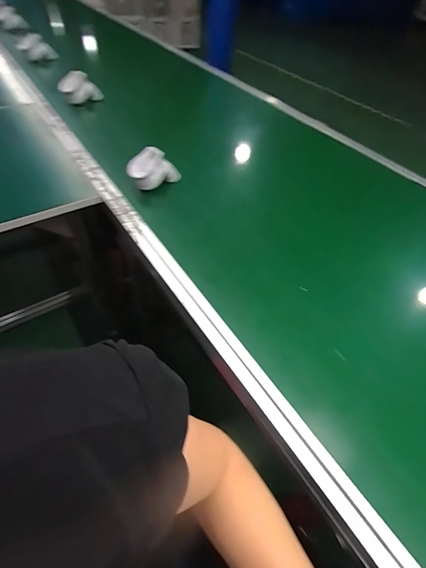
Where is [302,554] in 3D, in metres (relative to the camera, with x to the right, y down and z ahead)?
(0.090, 0.273, 0.283)

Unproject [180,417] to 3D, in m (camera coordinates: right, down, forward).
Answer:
(-0.024, 0.100, 0.210)

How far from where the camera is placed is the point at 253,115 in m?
1.388

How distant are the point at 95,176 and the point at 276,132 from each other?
1099 mm

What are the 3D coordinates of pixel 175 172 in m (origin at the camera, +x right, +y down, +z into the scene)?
(-0.098, -0.287, 0.722)

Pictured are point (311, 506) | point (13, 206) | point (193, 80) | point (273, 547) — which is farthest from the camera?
point (193, 80)

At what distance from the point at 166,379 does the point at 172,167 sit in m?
0.610

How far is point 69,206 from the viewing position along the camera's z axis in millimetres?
661

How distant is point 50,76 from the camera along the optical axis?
1.217 m

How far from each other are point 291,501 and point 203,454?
0.687m

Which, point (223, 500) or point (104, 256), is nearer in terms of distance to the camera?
point (223, 500)

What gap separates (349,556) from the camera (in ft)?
2.203

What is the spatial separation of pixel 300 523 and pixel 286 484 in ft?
0.297

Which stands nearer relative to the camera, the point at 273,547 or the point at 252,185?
the point at 273,547

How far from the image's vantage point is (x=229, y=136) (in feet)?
5.409

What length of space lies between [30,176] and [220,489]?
2.845 feet

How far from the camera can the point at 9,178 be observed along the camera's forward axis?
0.785m

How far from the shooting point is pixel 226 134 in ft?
5.325

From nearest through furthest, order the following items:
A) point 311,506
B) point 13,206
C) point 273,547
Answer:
point 273,547 < point 311,506 < point 13,206

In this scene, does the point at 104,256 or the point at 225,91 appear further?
the point at 225,91

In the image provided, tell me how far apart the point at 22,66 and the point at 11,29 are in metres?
0.150

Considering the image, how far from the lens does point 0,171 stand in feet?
2.551

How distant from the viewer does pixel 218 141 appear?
1.625 metres
